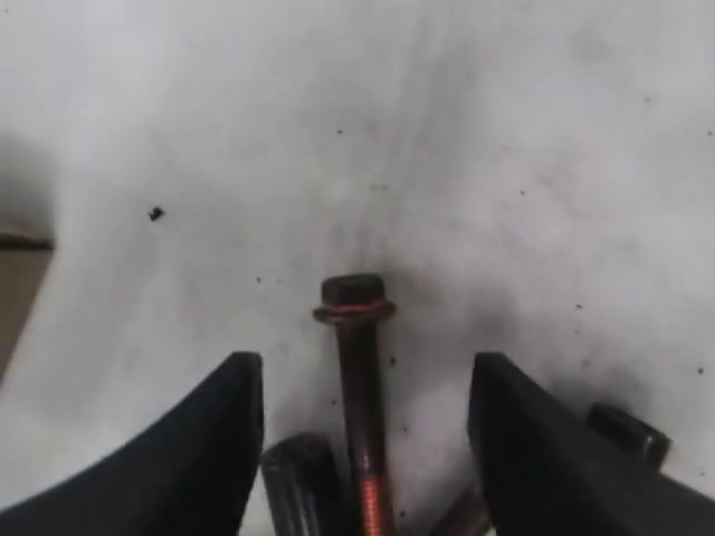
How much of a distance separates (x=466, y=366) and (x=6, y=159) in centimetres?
13.8

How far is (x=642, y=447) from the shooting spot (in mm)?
129

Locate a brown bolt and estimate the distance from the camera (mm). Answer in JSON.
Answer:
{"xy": [358, 370], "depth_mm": 134}

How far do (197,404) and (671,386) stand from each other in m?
0.119

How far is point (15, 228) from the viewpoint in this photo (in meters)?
0.149

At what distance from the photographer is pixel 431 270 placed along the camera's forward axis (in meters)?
0.146

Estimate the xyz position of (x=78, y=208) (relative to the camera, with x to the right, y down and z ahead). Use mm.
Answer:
(-77, -10, 153)

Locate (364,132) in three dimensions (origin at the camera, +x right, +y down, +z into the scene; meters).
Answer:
(0.002, -0.030, 0.147)

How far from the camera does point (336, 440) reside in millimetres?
147

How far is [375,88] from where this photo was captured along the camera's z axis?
147 mm

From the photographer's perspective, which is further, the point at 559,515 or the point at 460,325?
the point at 460,325

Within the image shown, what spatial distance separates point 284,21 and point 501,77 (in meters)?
0.059

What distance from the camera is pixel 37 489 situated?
153 mm

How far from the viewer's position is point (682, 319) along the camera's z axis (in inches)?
5.60

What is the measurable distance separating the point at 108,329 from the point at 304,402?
5.7 centimetres

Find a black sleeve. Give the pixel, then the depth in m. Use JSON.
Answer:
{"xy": [298, 484], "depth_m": 0.122}

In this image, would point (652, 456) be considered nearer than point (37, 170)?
Yes

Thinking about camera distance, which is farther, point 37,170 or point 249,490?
point 37,170

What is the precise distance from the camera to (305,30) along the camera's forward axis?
148mm
